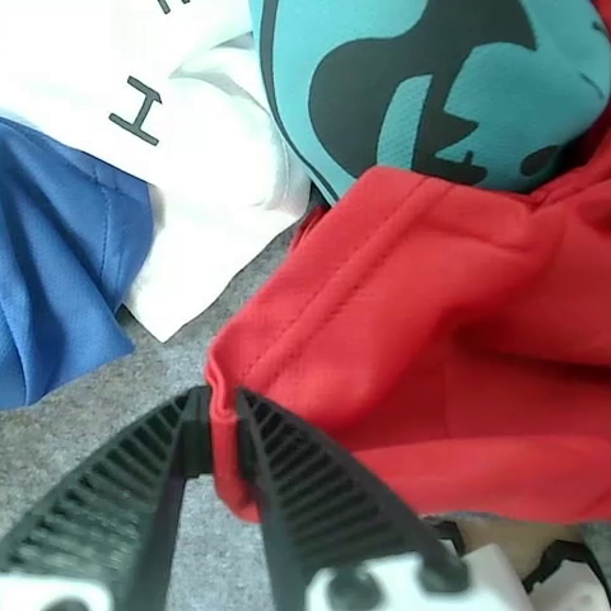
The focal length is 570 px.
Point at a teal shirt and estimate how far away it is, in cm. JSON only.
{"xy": [444, 77], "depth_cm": 12.8}
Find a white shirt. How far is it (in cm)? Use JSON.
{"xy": [166, 115], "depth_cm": 18.8}
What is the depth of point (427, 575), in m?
0.074
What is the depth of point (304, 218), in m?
0.202
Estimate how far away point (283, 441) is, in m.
0.110
